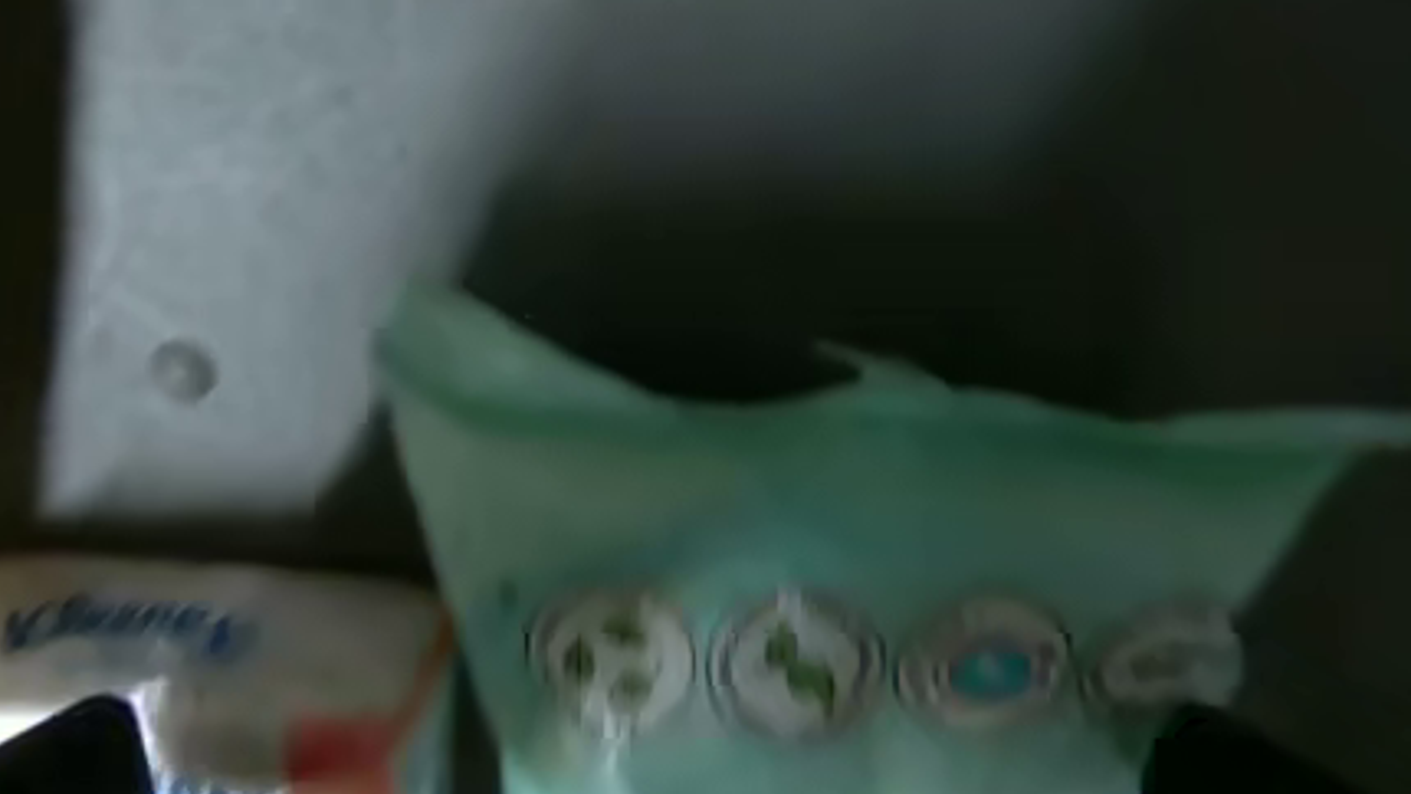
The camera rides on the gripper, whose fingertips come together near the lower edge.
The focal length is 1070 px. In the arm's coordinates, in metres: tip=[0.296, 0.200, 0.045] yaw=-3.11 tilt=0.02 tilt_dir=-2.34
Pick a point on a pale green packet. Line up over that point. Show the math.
Pale green packet: pixel (897, 680)
Going straight down, the gripper lands at: (627, 761)
Offset right in the picture ≈ 0.022 m
Offset up in the picture ≈ 0.011 m
Picture right, in the arm's axes = (cos(yaw), sin(yaw)) = (cos(-3.11), sin(-3.11)) = (-1.000, -0.032)
Picture up, in the arm's axes = (-sin(yaw), cos(yaw)) = (0.032, -1.000)
Move = offset right · picture right + offset up · picture up = 0.022 · (-1.000, -0.032) + 0.011 · (0.032, -1.000) = (-0.022, -0.012) m
New position = tip + move = (0.296, 0.200) + (-0.022, -0.012) = (0.274, 0.188) m
Distance to move = √((-0.022)² + (-0.012)²) = 0.025 m
Lined up before moving (within 0.02 m)? 0.025 ≥ 0.02, so no
